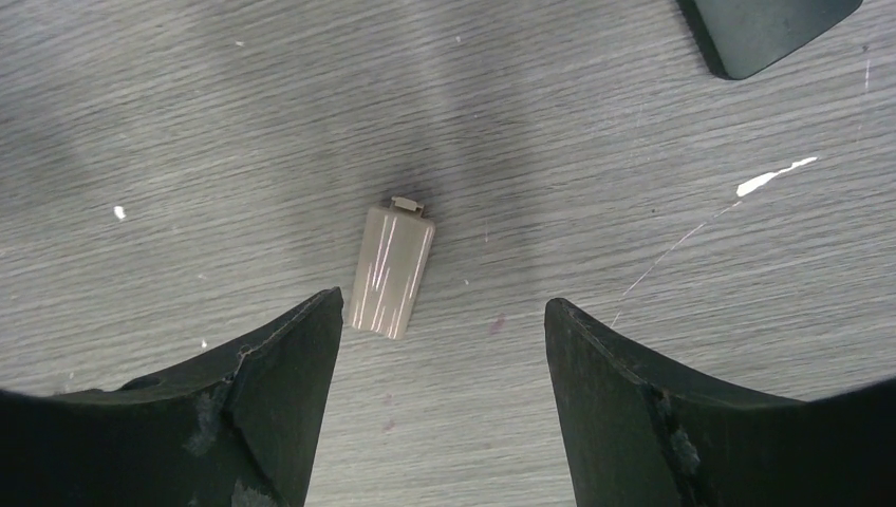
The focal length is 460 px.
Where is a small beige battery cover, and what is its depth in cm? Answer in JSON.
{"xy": [399, 231], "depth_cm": 15.6}
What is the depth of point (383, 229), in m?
0.16
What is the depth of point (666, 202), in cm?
15.8
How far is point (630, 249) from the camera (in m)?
0.17
